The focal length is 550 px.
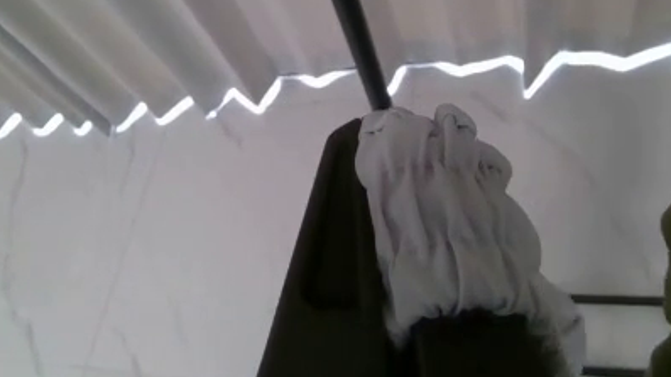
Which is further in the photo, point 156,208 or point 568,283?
point 156,208

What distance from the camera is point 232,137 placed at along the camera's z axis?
5.441 ft

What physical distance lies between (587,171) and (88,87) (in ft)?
4.678

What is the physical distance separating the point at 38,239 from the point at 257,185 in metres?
0.724

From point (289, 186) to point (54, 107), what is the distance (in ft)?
2.739

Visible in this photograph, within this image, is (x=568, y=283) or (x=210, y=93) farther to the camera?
(x=210, y=93)

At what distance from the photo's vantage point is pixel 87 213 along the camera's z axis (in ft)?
5.470

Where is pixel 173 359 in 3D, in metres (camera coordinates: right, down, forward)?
(-0.402, 0.423, 1.372)

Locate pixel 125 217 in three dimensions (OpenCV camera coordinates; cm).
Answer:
(-62.3, 8.6, 162.1)

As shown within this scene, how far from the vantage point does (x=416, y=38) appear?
1.384m

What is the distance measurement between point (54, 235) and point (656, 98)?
67.57 inches

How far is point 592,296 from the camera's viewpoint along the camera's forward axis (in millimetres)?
1170

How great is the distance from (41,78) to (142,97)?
0.957ft

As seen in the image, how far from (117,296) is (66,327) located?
0.527ft

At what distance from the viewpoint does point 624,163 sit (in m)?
1.289

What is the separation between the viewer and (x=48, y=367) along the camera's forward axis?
1.448 m

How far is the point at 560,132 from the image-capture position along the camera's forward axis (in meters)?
1.372

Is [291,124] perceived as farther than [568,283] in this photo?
Yes

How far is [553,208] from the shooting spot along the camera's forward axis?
1.287 metres

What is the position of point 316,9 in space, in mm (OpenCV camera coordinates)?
(-45, -446, 1336)

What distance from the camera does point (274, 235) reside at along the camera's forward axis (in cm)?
146.1
